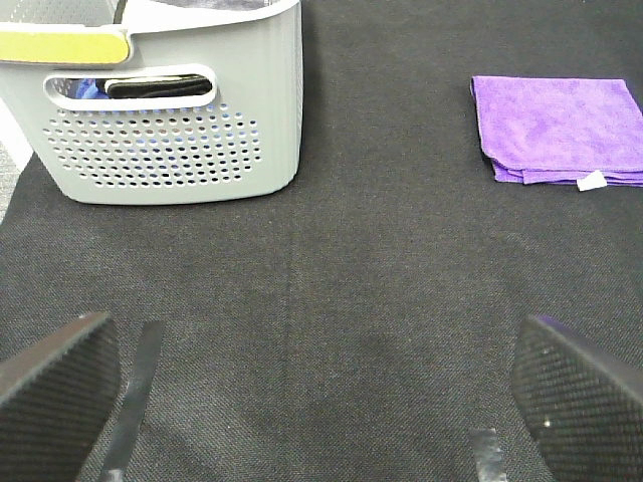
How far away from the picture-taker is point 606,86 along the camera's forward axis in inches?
20.80

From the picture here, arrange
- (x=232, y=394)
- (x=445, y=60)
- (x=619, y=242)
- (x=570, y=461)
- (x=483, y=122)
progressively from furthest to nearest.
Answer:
(x=445, y=60) → (x=483, y=122) → (x=619, y=242) → (x=232, y=394) → (x=570, y=461)

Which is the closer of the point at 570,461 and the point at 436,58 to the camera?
the point at 570,461

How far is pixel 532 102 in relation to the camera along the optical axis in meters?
0.517

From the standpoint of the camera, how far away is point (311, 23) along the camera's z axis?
2.120 ft

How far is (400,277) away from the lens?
406 mm

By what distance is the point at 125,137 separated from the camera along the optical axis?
39.6cm

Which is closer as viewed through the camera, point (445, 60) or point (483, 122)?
point (483, 122)

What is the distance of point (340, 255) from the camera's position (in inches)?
16.62

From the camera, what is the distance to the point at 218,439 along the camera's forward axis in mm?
332

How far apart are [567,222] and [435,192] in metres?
0.114

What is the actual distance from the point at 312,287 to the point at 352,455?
0.425ft

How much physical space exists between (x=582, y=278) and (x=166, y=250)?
0.346m

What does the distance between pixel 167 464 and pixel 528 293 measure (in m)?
0.289

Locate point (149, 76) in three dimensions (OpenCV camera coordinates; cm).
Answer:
(-12.4, -10.4, 36.4)

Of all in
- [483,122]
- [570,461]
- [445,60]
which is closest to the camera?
[570,461]

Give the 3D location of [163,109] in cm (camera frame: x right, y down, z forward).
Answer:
(-11.7, -8.2, 37.4)

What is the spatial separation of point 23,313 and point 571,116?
1.741 feet

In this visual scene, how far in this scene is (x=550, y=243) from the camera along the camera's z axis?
421mm

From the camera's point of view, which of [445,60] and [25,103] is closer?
[25,103]

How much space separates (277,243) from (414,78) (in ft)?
0.889

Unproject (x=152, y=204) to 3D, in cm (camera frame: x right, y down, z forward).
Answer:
(-15.6, -1.4, 46.3)

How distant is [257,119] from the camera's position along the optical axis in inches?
15.43
